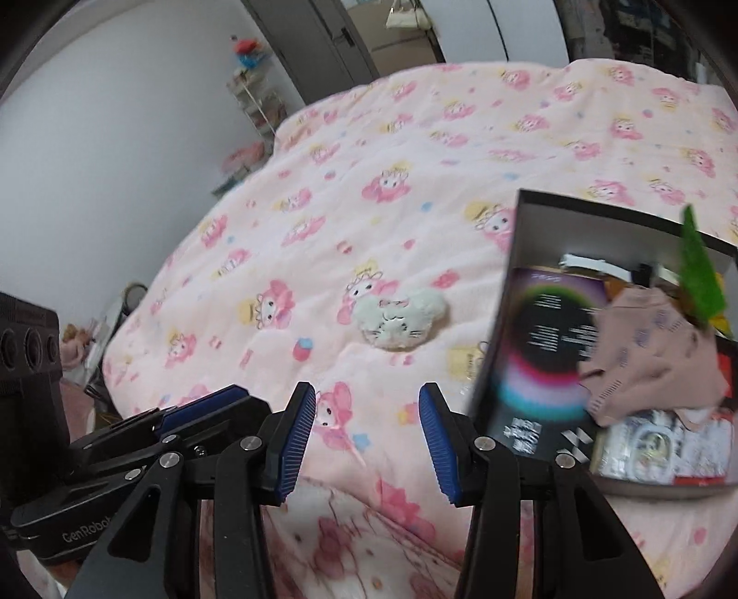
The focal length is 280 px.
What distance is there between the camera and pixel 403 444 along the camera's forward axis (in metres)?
0.240

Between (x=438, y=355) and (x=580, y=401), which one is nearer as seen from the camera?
(x=580, y=401)

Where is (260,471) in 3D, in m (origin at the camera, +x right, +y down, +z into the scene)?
(-0.029, 0.044, 0.067)

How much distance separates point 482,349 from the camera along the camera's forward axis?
270 mm

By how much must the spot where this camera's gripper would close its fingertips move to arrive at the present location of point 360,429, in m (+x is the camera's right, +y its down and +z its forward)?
(-0.006, 0.077, 0.136)

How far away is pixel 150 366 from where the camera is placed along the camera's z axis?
434 mm

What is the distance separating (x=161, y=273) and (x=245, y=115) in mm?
2082

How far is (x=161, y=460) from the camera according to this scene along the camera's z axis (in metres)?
0.060

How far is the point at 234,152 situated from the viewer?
1.913 m

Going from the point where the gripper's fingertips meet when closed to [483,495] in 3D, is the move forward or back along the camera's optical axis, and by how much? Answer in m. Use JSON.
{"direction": "back", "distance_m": 0.075}

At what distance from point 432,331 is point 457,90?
713mm

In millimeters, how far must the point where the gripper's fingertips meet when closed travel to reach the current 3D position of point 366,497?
159

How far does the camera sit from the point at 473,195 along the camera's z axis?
1.204 feet

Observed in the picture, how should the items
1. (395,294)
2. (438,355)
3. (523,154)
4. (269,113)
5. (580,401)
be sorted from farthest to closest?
(269,113)
(523,154)
(395,294)
(438,355)
(580,401)

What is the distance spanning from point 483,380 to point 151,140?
2.403m

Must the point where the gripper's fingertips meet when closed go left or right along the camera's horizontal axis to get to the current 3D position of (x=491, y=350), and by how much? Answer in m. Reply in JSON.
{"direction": "right", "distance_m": 0.109}

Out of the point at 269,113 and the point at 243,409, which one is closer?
the point at 243,409

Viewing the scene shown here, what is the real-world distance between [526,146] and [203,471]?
65.4 centimetres

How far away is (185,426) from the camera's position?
0.098 meters

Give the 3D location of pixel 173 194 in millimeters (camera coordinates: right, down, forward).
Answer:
(-1427, -900, 1635)

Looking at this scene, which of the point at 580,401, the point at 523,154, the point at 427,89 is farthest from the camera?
the point at 427,89

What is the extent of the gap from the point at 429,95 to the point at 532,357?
0.758m

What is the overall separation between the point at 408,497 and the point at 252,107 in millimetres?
2712

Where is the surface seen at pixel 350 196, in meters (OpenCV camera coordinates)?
(-0.025, -0.214, 0.480)

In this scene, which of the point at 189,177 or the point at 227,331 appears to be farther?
the point at 189,177

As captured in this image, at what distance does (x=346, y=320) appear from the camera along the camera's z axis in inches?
14.15

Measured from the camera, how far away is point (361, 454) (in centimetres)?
25.0
